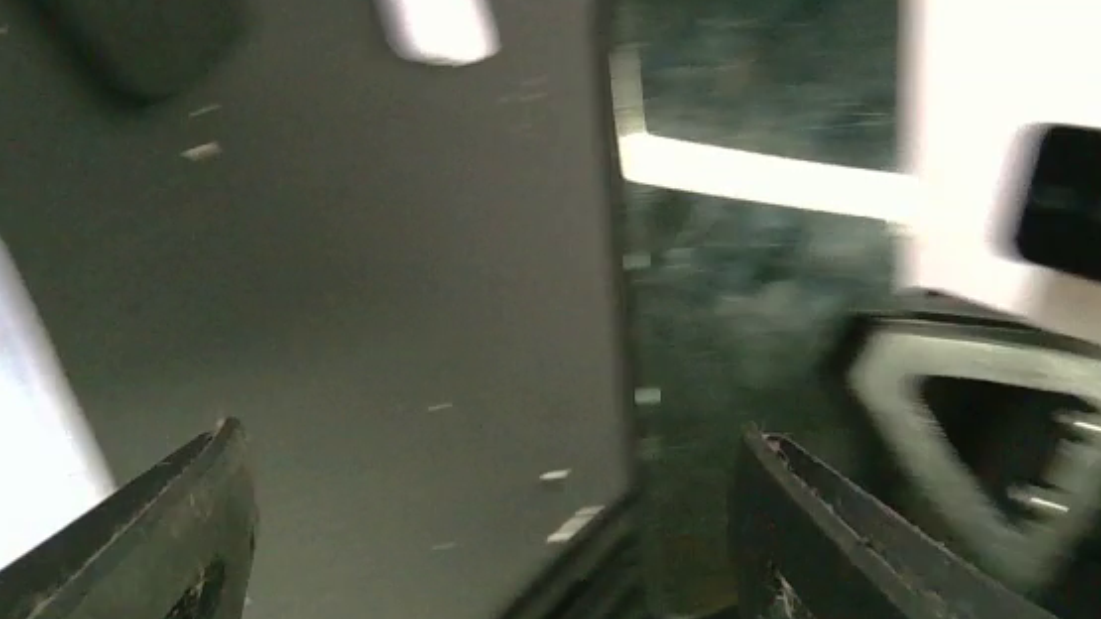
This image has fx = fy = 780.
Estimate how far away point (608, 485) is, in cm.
46.2
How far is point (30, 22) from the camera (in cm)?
25.9
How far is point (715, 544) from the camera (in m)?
0.170
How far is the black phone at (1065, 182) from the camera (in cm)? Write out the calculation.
Actual size ≈ 4.0 cm
Endpoints: (1065, 125), (1065, 270)
Size in the image = 270 - 125 = 145 px
Distance = focal length * actual size / size in the image = 780 * 4.0 / 145 = 21.5 cm
